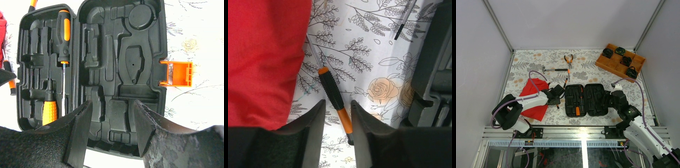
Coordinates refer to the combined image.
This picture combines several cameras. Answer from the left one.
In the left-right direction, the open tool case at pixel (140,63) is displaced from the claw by four centimetres to the right.
